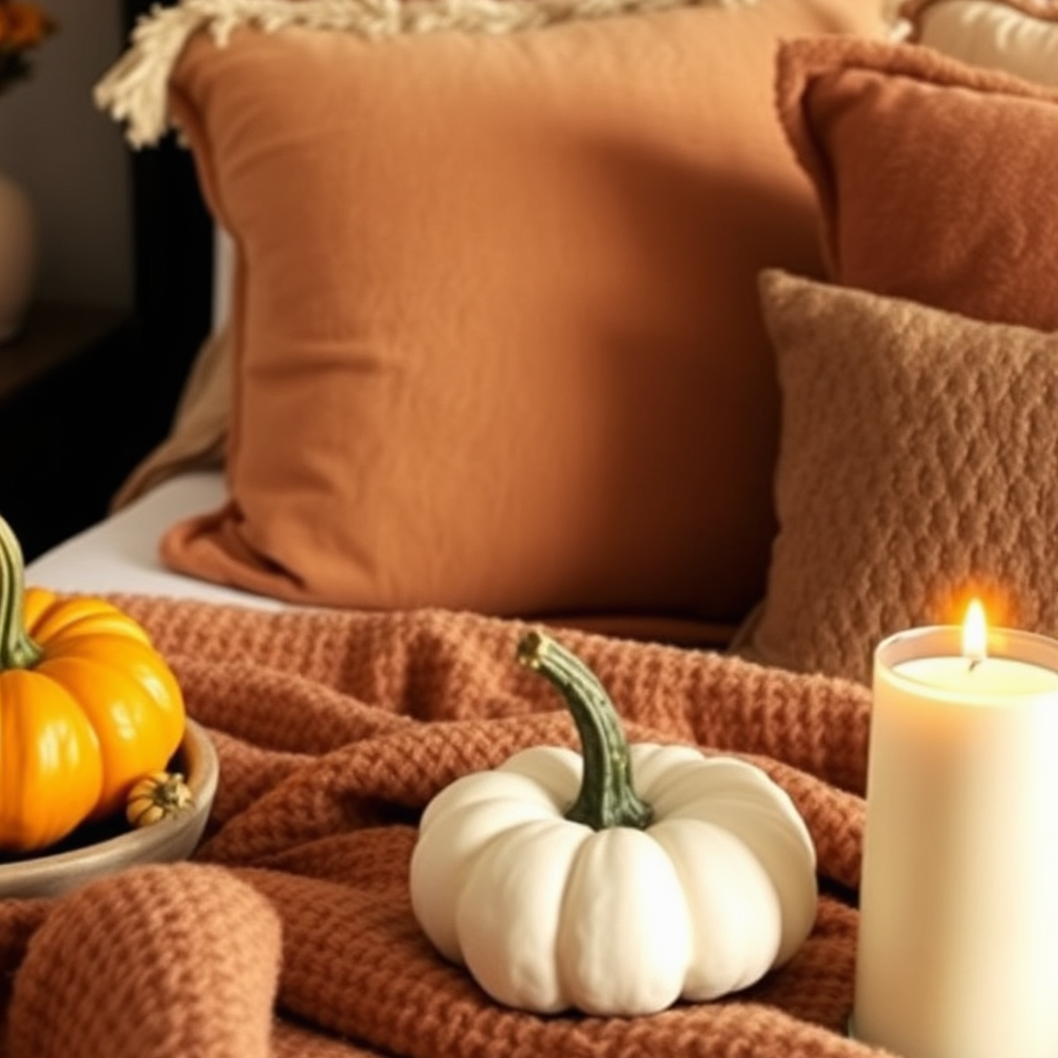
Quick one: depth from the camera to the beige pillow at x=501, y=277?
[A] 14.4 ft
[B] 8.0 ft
B
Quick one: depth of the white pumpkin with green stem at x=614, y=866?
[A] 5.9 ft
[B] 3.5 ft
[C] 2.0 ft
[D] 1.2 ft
A
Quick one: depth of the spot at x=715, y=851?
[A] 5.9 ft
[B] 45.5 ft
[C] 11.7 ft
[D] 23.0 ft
A
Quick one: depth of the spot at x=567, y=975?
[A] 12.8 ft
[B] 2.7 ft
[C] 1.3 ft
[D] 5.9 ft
D
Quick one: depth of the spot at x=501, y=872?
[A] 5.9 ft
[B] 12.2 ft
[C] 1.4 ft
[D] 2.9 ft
A
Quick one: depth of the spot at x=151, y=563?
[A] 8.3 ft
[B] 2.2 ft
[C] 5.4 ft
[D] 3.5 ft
A
